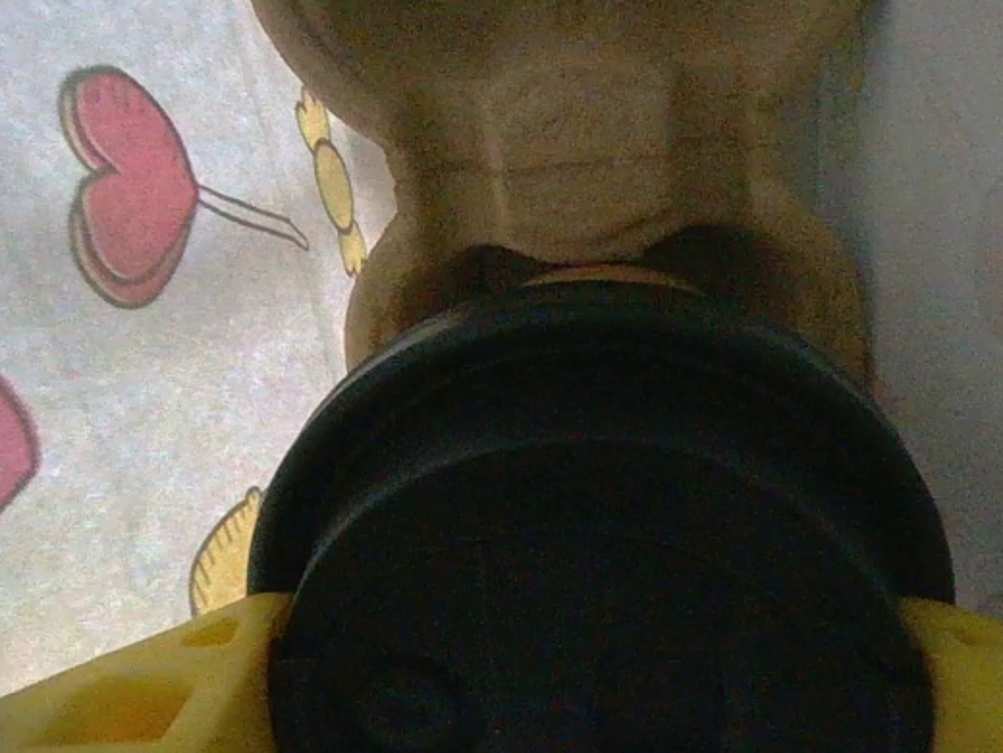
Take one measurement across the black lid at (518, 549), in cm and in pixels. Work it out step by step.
Real size ~ 8.1 cm
Opposite edges: (253, 549), (946, 549)
Size in pixels = 946 - 253 = 693 px
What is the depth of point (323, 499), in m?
0.086
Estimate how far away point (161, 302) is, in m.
0.104
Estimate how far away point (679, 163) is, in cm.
13.5
